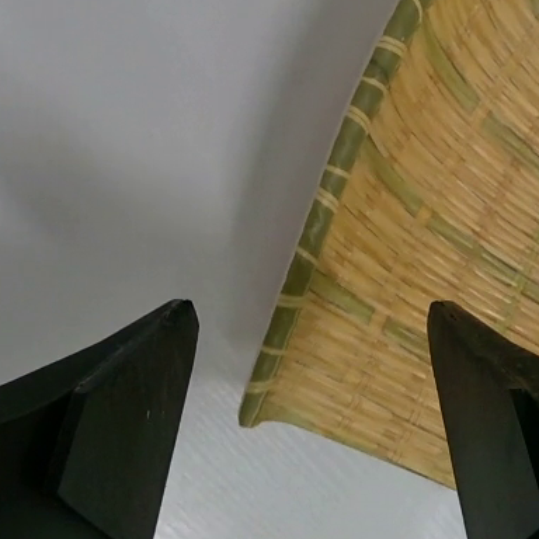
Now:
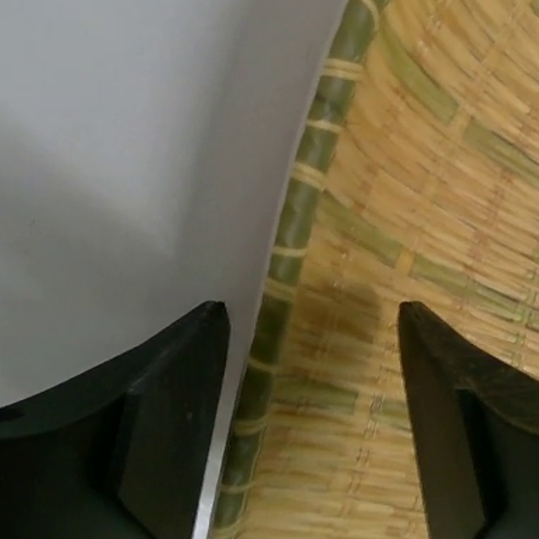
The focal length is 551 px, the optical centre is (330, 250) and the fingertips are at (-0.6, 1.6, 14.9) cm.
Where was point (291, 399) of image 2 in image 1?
[322, 294]
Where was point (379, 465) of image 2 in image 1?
[385, 374]
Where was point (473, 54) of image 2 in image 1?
[495, 60]
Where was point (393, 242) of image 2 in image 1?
[416, 197]
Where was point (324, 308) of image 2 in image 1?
[356, 229]
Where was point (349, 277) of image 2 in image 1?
[378, 212]
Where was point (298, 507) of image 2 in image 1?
[316, 387]
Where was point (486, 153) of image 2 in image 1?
[499, 143]
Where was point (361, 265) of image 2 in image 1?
[389, 206]
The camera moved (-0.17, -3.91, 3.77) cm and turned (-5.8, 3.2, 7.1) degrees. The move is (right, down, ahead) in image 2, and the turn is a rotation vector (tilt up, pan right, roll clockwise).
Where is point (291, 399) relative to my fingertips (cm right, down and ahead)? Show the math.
In image 1: (322, 294)
Lens distortion: small
With the camera's turn undone = (322, 294) rotated by (5.8, -3.2, -7.1) degrees = (293, 241)
Shift in y = 241 - 399 = -158 px
Pixels from centre = 241 - 250 = -9 px
Depth = (focal length * move down - pixels from centre * move ahead) / shift = (551 * (-3.91) - (-9) * 3.77) / (-158) = (-2154.41 - (-33.93)) / (-158) = -2120.48 / (-158) = 13.4 cm
Right of the camera = (x - centre x) * depth / focal length = (291 - 330) * 13.4 / 551 = -0.9 cm
Down from the camera = (y - centre y) * depth / focal length = (399 - 250) * 13.4 / 551 = 3.6 cm
Offset = (right, down, depth) - fingertips = (-0.9, 3.6, 13.4) - (-0.6, 1.6, 14.9) = (-0.3, 2.0, -1.5) cm
If I closed now, would that point be between the fingertips? maybe
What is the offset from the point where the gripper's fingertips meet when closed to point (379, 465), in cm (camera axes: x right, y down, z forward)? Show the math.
In image 1: (385, 374)
Lens distortion: small
With the camera's turn undone = (385, 374) rotated by (5.8, -3.2, -7.1) degrees = (365, 311)
Shift in y = 311 - 465 = -154 px
Pixels from centre = 311 - 250 = 61 px
Depth = (focal length * move down - pixels from centre * move ahead) / shift = (551 * (-3.91) - 61 * 3.77) / (-154) = (-2154.41 - 229.97) / (-154) = -2384.38 / (-154) = 15.5 cm
Right of the camera = (x - centre x) * depth / focal length = (379 - 330) * 15.5 / 551 = 1.4 cm
Down from the camera = (y - centre y) * depth / focal length = (465 - 250) * 15.5 / 551 = 6.0 cm
Offset = (right, down, depth) - fingertips = (1.4, 6.0, 15.5) - (-0.6, 1.6, 14.9) = (2.0, 4.4, 0.6) cm
If I closed now, would that point be between the fingertips? no
